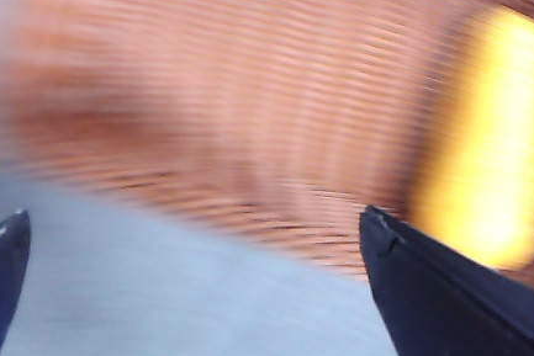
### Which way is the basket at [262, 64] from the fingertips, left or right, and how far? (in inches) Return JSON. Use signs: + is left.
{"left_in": -1.6}

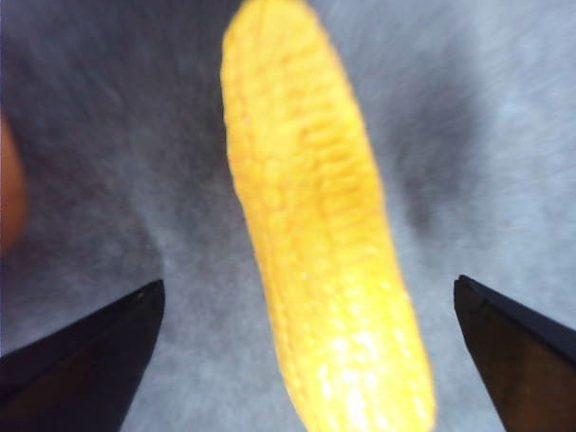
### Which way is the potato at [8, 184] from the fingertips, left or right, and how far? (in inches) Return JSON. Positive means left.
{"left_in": 2.7}

